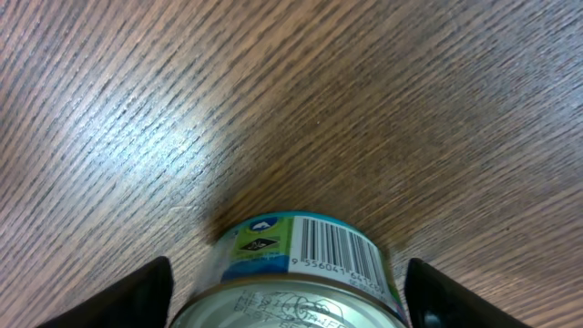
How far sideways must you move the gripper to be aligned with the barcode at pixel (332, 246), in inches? 0.5 in right, more or less.
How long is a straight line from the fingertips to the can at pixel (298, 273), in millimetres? About 20 mm from the can at pixel (298, 273).
